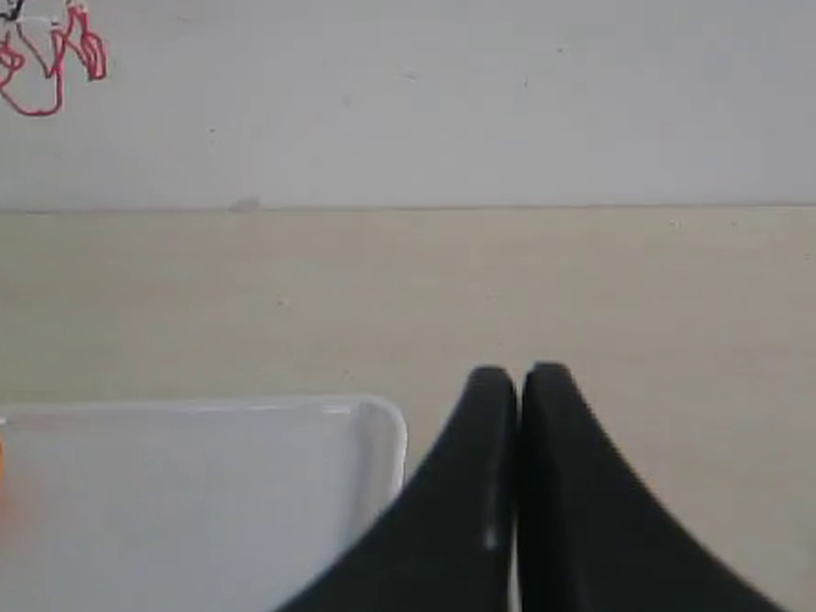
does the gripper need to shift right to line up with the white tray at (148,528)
No
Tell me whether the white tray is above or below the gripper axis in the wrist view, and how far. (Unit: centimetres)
Down: 22.6 cm
